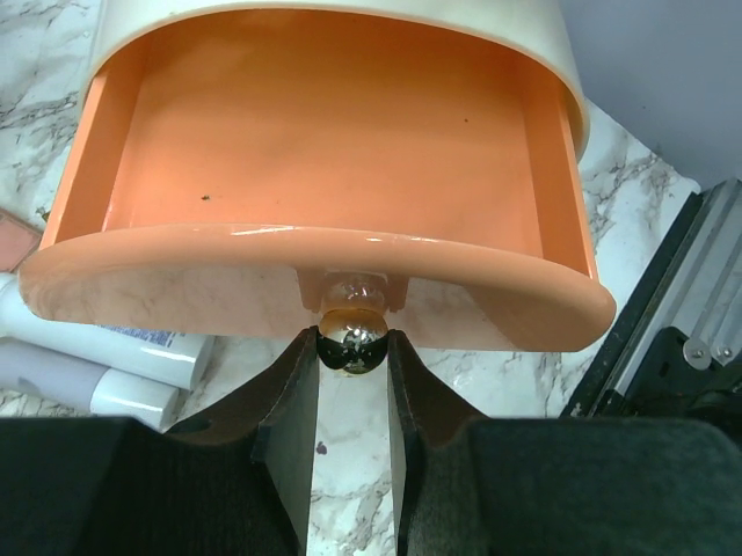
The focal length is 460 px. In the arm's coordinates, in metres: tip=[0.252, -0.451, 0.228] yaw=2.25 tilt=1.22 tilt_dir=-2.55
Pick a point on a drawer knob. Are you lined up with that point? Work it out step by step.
Drawer knob: pixel (351, 331)
Going straight down, the gripper lands at: (354, 341)
Gap right in the picture ≈ -0.003 m
Gap up in the picture ≈ -0.001 m
Picture right, in the arm's axes = (cos(yaw), sin(yaw)) = (cos(2.25), sin(2.25)) = (-0.628, 0.778)
Picture up, in the arm's axes = (-sin(yaw), cos(yaw)) = (-0.778, -0.628)
Move = gap right × picture right + gap up × picture up = -0.003 × (-0.628, 0.778) + (-0.001) × (-0.778, -0.628) = (0.003, -0.002) m
Target = tip + move = (0.252, -0.451) + (0.003, -0.002) = (0.255, -0.453) m
Distance to move = √(0.003² + (-0.002)²) = 0.004 m
Lined up (within 0.02 m)? 0.004 < 0.02, so yes
